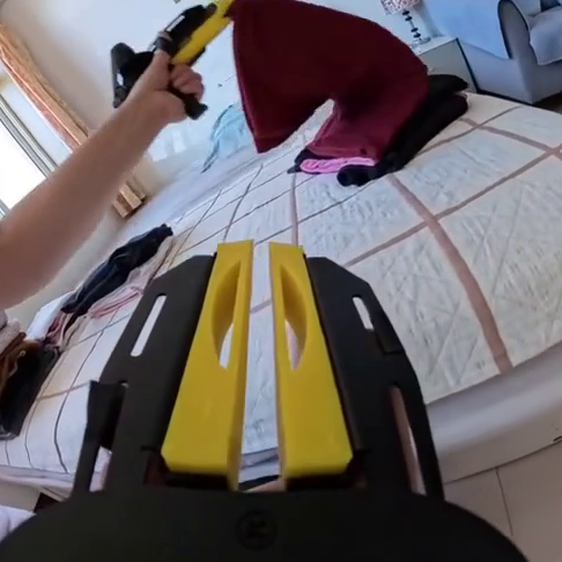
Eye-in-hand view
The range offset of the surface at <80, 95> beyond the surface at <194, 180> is 33.9 cm.
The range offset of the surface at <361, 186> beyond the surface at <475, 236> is 24.9 cm.
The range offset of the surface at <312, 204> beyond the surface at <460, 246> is 30.5 cm.
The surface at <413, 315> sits 27.8 cm from the camera.
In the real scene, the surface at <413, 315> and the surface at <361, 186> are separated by 31.9 cm, point to point.
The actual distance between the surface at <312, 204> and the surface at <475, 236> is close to 34.9 cm.
